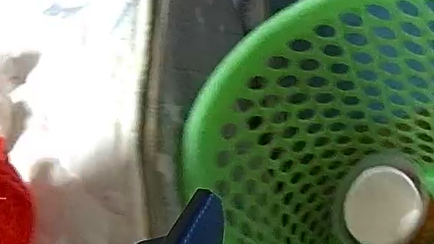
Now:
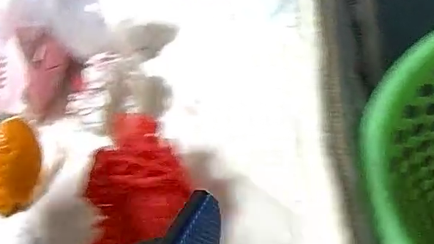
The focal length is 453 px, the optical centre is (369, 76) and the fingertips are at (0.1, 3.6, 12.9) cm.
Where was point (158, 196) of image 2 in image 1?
[5, 209]
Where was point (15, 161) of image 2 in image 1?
out of view
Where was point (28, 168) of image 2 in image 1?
out of view
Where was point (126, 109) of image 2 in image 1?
out of view
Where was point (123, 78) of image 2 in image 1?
out of view
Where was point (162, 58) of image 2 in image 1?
[27, 84]
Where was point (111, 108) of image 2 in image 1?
out of view
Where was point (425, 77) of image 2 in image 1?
[253, 69]
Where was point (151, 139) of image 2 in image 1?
out of view
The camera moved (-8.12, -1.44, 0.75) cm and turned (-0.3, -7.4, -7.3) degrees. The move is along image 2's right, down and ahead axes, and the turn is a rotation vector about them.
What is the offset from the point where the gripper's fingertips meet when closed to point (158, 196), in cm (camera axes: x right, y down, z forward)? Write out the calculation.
In image 1: (5, 209)
Lens distortion: too large to triangulate
Estimated depth ≈ 18.2 cm
Right of the camera ≈ -9.4 cm
Down from the camera ≈ 5.3 cm
Offset = (right, down, depth) − fingertips = (-9.4, 5.3, 18.2) − (0.1, 3.6, 12.9) = (-9.5, 1.7, 5.3) cm
Between the fingers? no
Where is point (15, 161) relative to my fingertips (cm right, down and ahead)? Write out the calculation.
In image 1: out of view, so can't triangulate
Estimated depth ≈ 22.5 cm
Right of the camera ≈ -23.2 cm
Down from the camera ≈ 5.6 cm
Offset = (right, down, depth) − fingertips = (-23.2, 5.6, 22.5) − (0.1, 3.6, 12.9) = (-23.3, 2.0, 9.6) cm
Between the fingers? no
